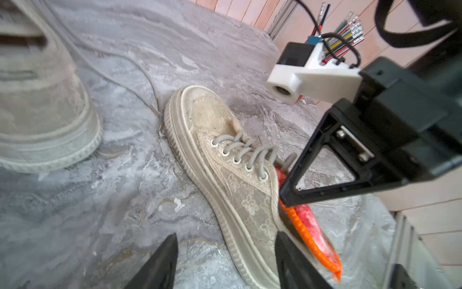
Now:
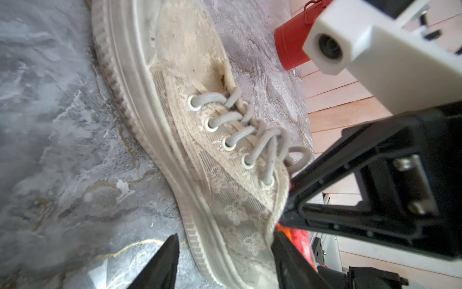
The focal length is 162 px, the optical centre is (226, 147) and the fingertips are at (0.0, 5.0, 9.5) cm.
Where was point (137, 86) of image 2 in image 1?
[185, 142]
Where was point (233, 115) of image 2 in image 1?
[236, 144]
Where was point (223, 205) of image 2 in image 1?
[240, 200]
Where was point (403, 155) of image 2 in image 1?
[336, 128]
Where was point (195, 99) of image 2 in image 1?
[214, 140]
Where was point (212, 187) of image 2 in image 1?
[231, 188]
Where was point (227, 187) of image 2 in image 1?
[239, 187]
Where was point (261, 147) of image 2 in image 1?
[254, 156]
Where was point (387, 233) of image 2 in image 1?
[354, 183]
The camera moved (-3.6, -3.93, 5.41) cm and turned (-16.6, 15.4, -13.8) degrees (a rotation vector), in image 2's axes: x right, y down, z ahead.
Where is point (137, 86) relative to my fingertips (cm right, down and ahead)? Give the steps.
Match in image 1: (185, 142)
Lens distortion: small, but non-square pixels can throw off triangulation
Estimated depth ≈ 9.4 cm
Right of the camera ≈ -5.1 cm
Down from the camera ≈ -3.3 cm
From the fingertips = (right, down, depth) − fingertips = (-5.1, -3.3, 9.4) − (0.0, 5.0, 9.5) = (-5.1, -8.3, -0.1) cm
Would closing now pinch that exact spot? no
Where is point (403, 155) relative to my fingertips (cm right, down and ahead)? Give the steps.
Match in image 1: (336, 128)
Lens distortion: small
With the camera's turn undone = (336, 128) rotated by (16.6, -15.4, 13.8) degrees = (292, 104)
Disparity in x = 292 − 403 = -111 px
Pixels from centre = 292 − 226 = 66 px
Depth = (focal length × move right − pixels from centre × move ahead) / disparity = (162 × (-3.6) − 66 × 5.41) / (-111) = (-583.2 − 357.06) / (-111) = -940.26 / (-111) = 8.5 cm
Right of the camera = (x − centre x) × depth / focal length = (403 − 226) × 8.5 / 162 = 9.3 cm
Down from the camera = (y − centre y) × depth / focal length = (155 − 147) × 8.5 / 162 = 0.4 cm
From the fingertips = (right, down, depth) − fingertips = (9.3, 0.4, 8.5) − (0.0, 5.0, 9.5) = (9.3, -4.6, -1.0) cm
Would closing now pinch that exact spot? no
